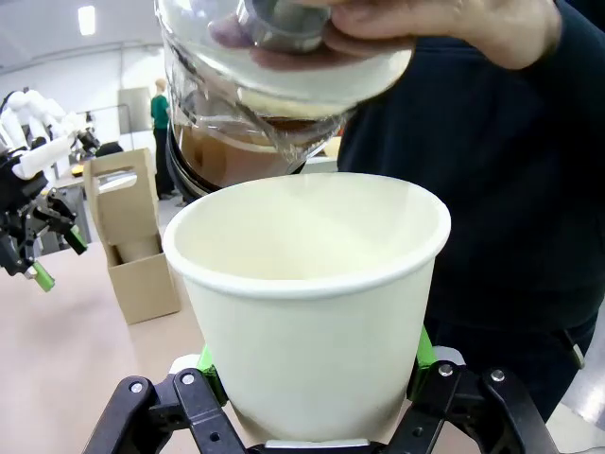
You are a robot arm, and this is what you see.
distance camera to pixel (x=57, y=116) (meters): 1.76
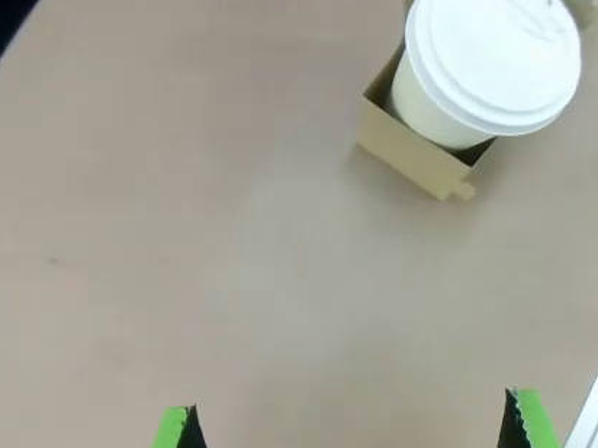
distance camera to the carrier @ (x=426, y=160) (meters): 0.34
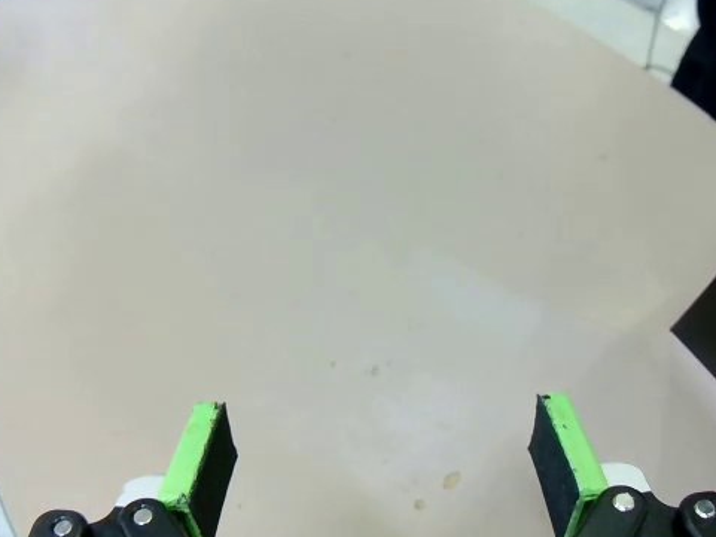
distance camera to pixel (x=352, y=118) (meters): 0.40
